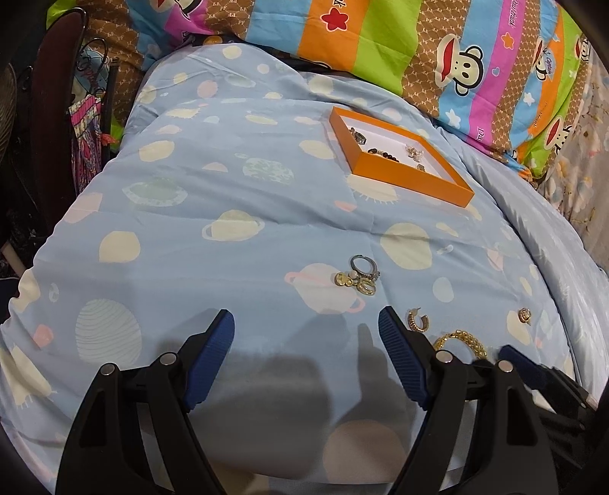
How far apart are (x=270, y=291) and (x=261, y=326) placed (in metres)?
0.024

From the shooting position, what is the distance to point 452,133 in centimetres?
57.6

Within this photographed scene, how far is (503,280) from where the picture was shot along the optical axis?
0.667 ft

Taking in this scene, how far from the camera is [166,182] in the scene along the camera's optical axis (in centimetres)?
18.0

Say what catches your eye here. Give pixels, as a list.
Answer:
- small stud (525, 315)
- dark chair (50, 114)

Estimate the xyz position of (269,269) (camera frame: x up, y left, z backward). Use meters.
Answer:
(-0.014, 0.022, -0.149)

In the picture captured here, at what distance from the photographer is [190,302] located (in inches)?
4.72

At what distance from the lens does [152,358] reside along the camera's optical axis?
0.093 metres

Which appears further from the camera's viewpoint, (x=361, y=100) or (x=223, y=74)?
(x=361, y=100)

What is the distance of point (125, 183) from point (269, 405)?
217 mm

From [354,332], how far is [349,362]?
0.020m

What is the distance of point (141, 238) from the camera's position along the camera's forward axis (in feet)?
0.451

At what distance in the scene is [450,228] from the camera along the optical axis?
0.242 metres

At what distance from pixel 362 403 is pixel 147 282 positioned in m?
0.142

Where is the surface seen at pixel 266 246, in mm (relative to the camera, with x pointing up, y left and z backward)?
(1, 26, -161)

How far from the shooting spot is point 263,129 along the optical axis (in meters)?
0.291

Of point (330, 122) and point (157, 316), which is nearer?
point (157, 316)

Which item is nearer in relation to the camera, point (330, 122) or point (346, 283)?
point (346, 283)
